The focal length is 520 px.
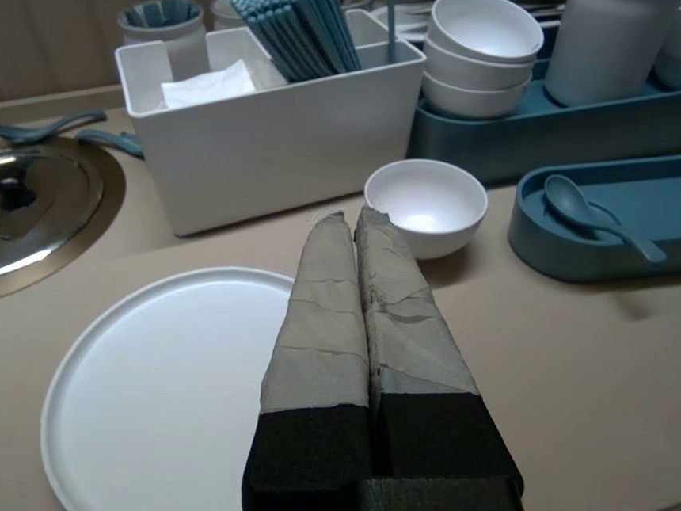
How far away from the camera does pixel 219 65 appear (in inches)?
23.18

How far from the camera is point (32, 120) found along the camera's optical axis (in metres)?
0.681

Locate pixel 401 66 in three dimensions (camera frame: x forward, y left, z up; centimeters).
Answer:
(49.4, -5.7, 17.9)

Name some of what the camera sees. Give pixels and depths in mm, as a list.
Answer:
- small white bowl [427, 204]: 535 mm
- large white plate [155, 395]: 390 mm

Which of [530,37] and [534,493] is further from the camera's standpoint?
[530,37]

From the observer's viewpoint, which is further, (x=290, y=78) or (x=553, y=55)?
(x=553, y=55)

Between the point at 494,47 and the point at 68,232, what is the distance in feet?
1.565

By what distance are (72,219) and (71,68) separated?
273 mm

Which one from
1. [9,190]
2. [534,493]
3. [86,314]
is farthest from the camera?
[9,190]

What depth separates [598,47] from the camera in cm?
55.2

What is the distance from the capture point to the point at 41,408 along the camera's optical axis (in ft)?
1.265

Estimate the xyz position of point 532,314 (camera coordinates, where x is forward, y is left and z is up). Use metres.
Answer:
(0.467, -0.169, -0.053)

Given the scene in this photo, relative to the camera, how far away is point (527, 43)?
1.732 feet

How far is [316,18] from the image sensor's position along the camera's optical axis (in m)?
0.437

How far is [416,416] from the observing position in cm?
8.3

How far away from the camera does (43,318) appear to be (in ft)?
1.472

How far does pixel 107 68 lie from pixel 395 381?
0.752 m

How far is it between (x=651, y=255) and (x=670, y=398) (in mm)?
113
